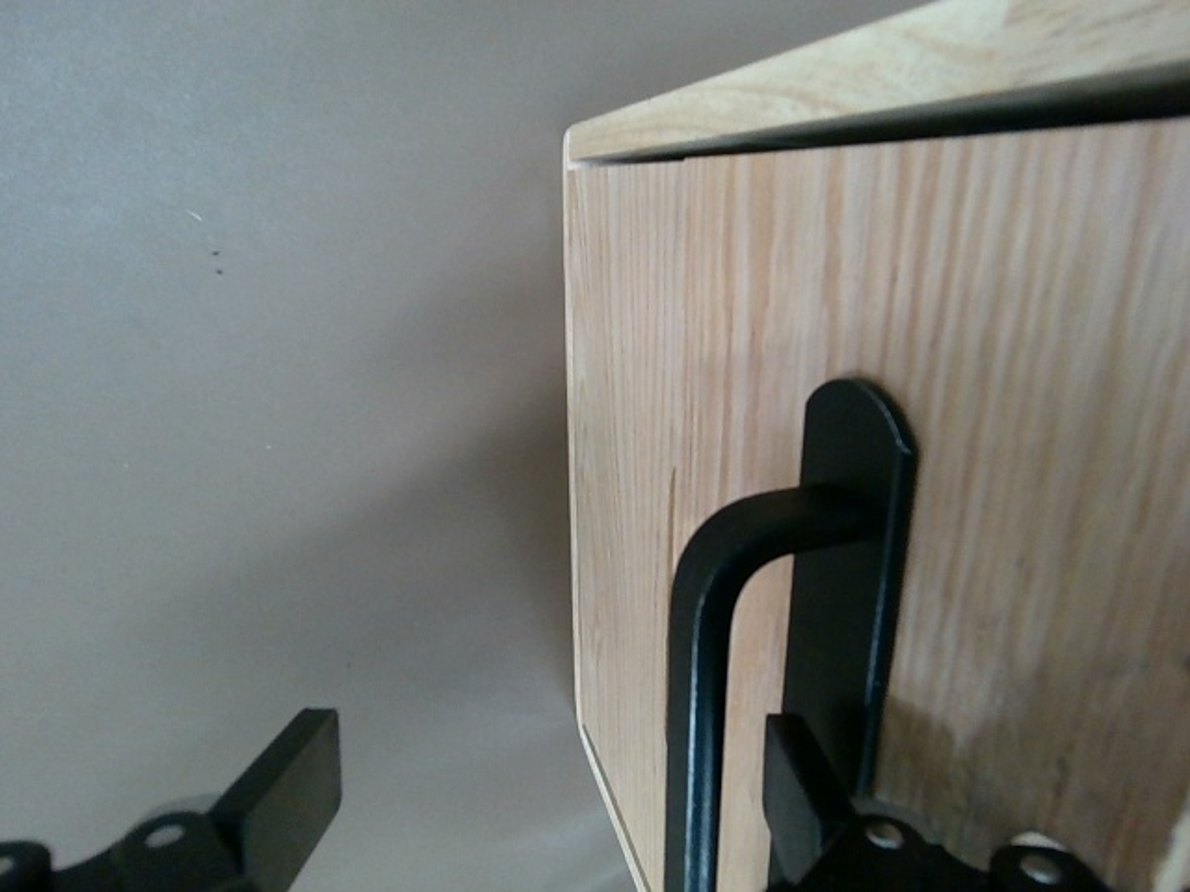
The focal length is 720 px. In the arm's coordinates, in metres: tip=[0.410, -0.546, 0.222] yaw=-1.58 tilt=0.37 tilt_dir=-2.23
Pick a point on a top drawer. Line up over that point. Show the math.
Top drawer: at (967, 502)
Going straight down, the gripper lands at: (443, 408)
Gap right in the picture ~ 0.051 m
Gap up in the picture ~ 0.064 m (as if seen from straight overhead; perspective puts the point's pixel below the landing spot)
Picture right, in the arm's axes = (cos(yaw), sin(yaw)) = (cos(-1.58), sin(-1.58)) = (-0.009, -1.000)
Picture up, in the arm's axes = (-sin(yaw), cos(yaw)) = (1.000, -0.009)
Move = gap right * picture right + gap up * picture up = 0.051 * (-0.009, -1.000) + 0.064 * (1.000, -0.009) = (0.064, -0.052) m
Goal = tip + move = (0.410, -0.546) + (0.064, -0.052) = (0.474, -0.598) m
Distance to move = sqrt(0.064**2 + (-0.052)**2) = 0.082 m
Lined up before moving (within 0.02 m)? 0.082 >= 0.02, so no
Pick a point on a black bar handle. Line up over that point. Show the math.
Black bar handle: at (716, 651)
Going straight down, the gripper lands at: (443, 408)
Gap right in the picture ~ 0.022 m
Gap up in the picture ~ 0.033 m (as if seen from straight overhead; perspective puts the point's pixel below the landing spot)
Picture right, in the arm's axes = (cos(yaw), sin(yaw)) = (cos(-1.58), sin(-1.58)) = (-0.009, -1.000)
Picture up, in the arm's axes = (-sin(yaw), cos(yaw)) = (1.000, -0.009)
Move = gap right * picture right + gap up * picture up = 0.022 * (-0.009, -1.000) + 0.033 * (1.000, -0.009) = (0.033, -0.022) m
Goal = tip + move = (0.410, -0.546) + (0.033, -0.022) = (0.443, -0.568) m
Distance to move = sqrt(0.033**2 + (-0.022)**2) = 0.040 m
Lined up before moving (within 0.02 m)? 0.040 >= 0.02, so no
